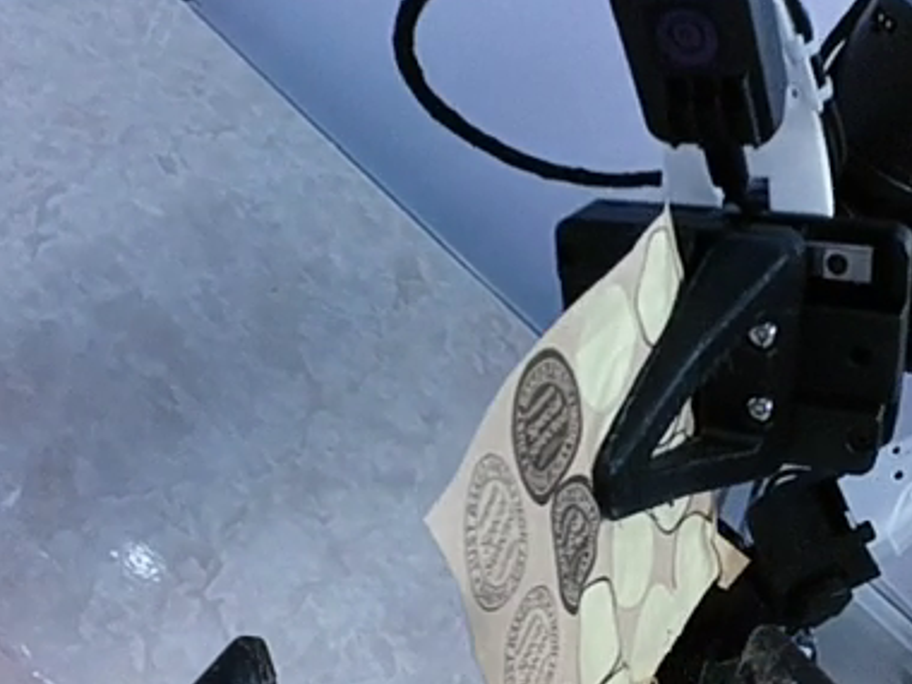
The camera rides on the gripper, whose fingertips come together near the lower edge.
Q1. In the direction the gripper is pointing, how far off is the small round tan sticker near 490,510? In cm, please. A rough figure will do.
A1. 3 cm

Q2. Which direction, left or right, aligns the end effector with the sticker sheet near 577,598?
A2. right

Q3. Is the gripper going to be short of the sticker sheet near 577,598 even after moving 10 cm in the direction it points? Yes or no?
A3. no

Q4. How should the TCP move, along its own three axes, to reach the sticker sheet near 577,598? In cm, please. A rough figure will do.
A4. right 1 cm, down 4 cm and forward 5 cm

